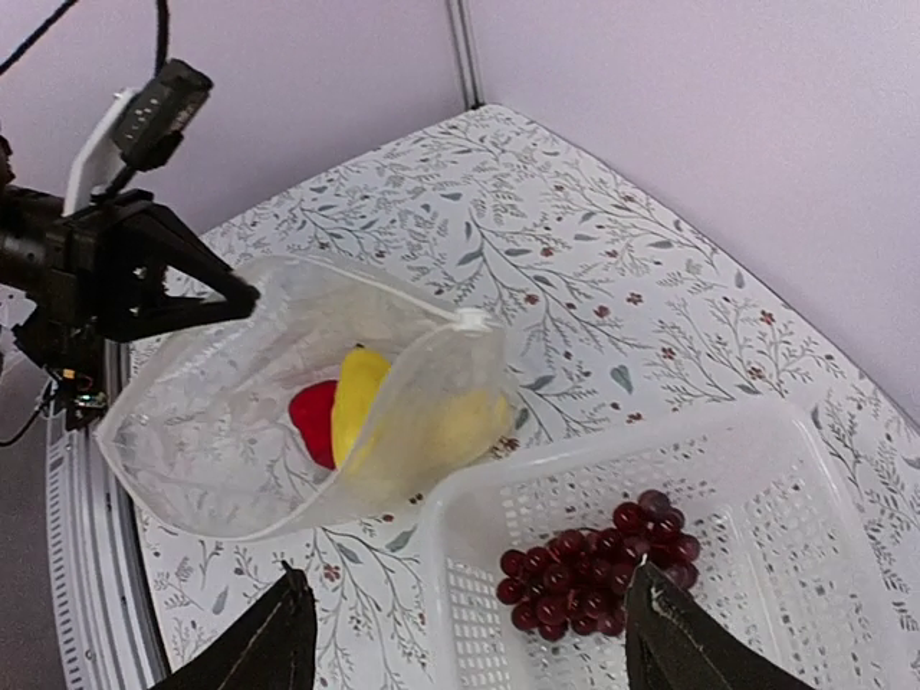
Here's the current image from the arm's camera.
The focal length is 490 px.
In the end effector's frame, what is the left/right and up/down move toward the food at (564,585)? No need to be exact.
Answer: 6 cm right, 17 cm down.
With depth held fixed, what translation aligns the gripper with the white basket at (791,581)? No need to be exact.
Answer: 25 cm right, 20 cm down.
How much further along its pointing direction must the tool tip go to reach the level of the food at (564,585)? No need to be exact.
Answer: ~12 cm.
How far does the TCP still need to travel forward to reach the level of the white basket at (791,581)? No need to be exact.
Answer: ~12 cm.
